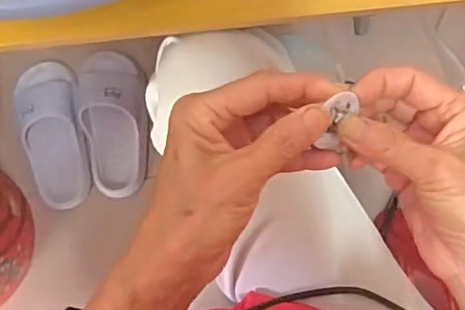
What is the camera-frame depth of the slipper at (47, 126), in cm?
83.2
